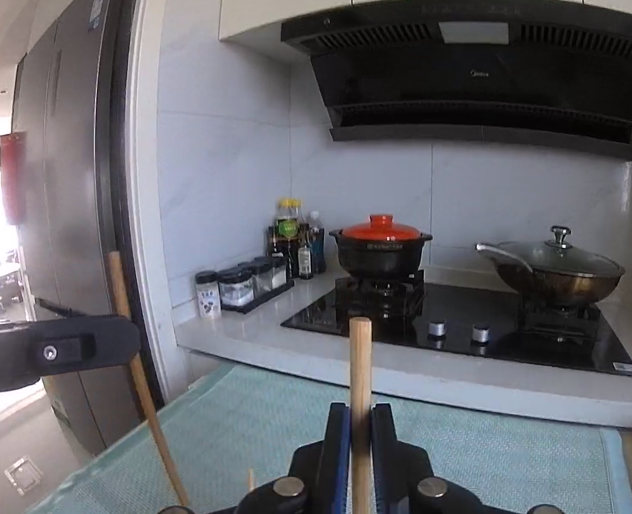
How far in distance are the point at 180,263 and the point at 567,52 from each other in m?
1.056

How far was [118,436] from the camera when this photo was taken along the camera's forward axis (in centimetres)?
107.0

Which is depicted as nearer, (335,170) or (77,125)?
(77,125)

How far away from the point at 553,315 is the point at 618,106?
57.3cm

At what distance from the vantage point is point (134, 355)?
129 millimetres

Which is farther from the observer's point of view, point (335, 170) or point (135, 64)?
point (335, 170)

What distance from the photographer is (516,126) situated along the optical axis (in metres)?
0.843

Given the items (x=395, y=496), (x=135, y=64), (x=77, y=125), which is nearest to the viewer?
(x=395, y=496)

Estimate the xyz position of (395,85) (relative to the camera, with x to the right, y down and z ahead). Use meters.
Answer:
(0.197, -0.465, 0.906)

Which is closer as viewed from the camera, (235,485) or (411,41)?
(235,485)

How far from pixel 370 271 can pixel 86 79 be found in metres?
0.927

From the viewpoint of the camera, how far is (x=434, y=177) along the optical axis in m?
1.057

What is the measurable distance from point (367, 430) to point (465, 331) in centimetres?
68.2

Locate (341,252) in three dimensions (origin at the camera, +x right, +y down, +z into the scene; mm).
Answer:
(61, -10, 911)

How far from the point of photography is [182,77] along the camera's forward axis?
2.595ft

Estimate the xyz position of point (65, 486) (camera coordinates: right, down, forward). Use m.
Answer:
(-0.391, 0.314, 0.382)

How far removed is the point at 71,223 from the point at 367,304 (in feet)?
2.866

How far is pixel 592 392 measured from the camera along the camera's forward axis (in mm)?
450

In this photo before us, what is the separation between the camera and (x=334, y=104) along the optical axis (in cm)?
101.7

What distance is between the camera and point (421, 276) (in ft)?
3.114

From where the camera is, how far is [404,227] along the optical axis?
882 millimetres

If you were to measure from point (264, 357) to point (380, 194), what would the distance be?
0.656 m

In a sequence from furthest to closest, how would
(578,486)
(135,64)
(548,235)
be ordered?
(548,235) > (135,64) > (578,486)
